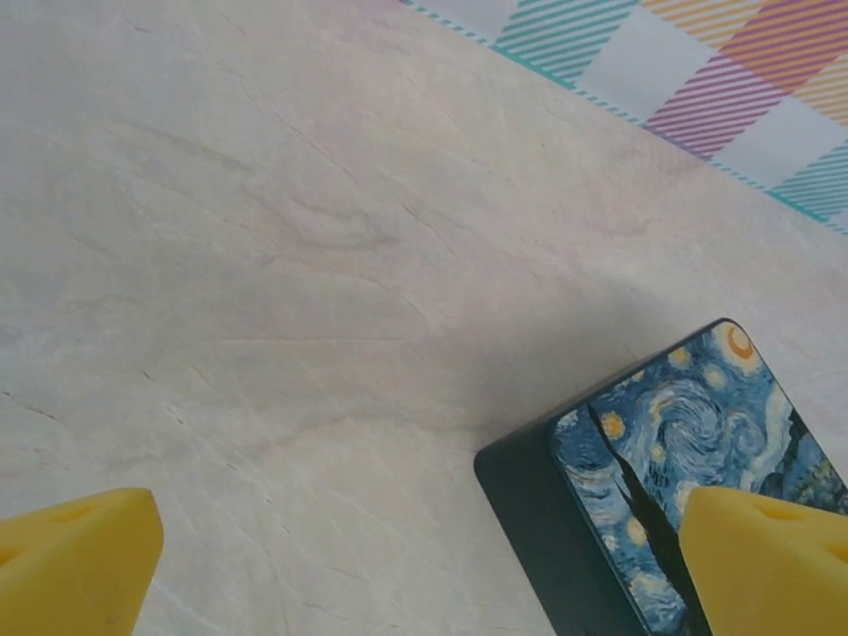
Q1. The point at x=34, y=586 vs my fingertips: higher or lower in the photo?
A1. Lower.

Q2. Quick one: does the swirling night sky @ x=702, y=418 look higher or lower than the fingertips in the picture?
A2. Higher.

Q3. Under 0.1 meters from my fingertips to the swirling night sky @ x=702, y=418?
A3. Nope.

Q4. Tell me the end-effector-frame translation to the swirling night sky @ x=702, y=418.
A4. Right: 0.150 meters, down: 0.093 meters, forward: 0.152 meters.

